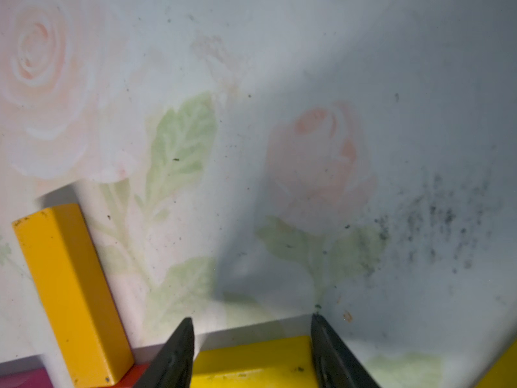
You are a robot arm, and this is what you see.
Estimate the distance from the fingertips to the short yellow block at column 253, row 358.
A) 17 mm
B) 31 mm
A)
